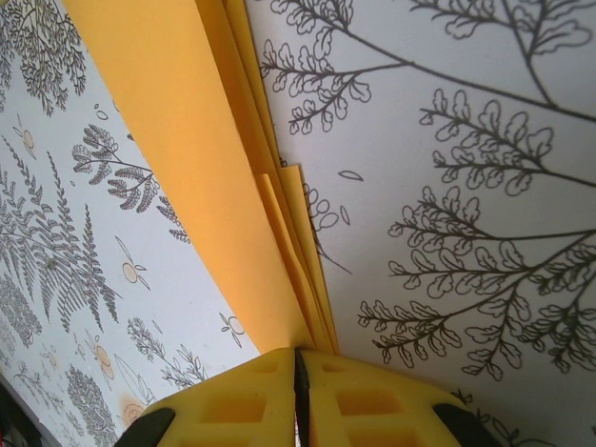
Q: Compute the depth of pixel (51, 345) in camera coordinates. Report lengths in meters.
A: about 0.217 m
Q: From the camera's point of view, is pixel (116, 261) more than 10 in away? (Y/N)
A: N
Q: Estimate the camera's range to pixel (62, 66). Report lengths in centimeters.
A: about 11.8 cm
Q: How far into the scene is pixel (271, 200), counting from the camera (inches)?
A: about 3.1 in
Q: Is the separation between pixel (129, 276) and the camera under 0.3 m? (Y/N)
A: Y
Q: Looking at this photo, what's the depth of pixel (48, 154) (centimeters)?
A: about 14.4 cm
